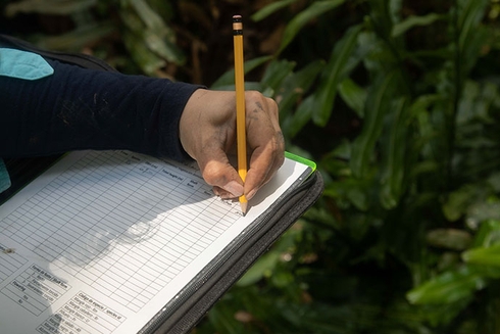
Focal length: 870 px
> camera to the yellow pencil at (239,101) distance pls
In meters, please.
0.804 m
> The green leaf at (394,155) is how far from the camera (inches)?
46.3 in
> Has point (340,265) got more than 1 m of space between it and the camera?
Yes
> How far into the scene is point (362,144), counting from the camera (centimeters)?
116.3 cm
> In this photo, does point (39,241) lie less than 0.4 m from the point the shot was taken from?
No
